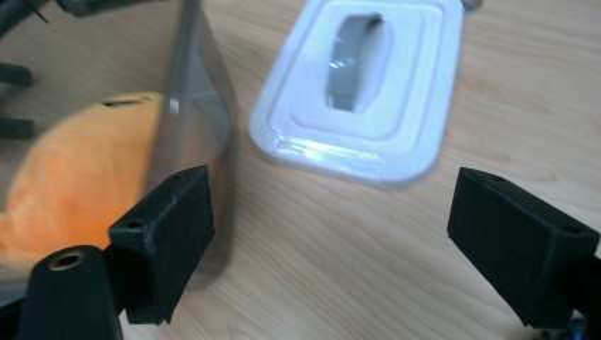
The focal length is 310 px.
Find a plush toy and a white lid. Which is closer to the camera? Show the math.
Plush toy: at (78, 183), depth ~ 15.9 cm
White lid: at (372, 145), depth ~ 26.7 cm
Comparison: 15.9 < 26.7
Closer: plush toy
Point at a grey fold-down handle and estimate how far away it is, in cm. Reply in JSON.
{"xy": [345, 60], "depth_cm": 26.1}
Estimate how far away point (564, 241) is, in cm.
6.2
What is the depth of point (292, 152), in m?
0.28
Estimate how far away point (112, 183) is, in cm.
16.1
